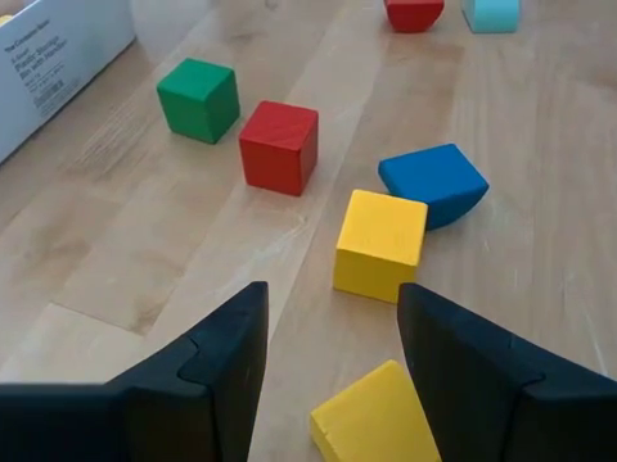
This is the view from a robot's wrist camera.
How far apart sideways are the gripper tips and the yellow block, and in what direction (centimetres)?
1.2 cm to the right

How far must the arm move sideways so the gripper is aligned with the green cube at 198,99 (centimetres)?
5.8 cm to the left

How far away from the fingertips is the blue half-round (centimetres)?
9.4 cm

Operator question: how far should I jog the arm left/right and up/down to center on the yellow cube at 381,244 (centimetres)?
2.1 cm to the right, 0.1 cm up

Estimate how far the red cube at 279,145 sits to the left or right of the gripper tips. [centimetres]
1.7 cm to the left

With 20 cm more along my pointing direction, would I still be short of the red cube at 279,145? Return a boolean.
false

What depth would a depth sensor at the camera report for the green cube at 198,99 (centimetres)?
20.6 cm

